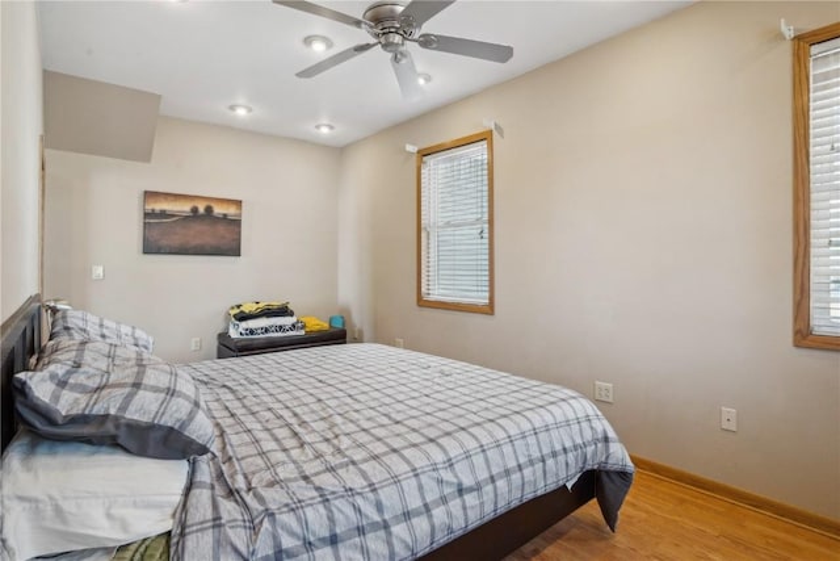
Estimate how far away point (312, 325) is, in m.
4.348
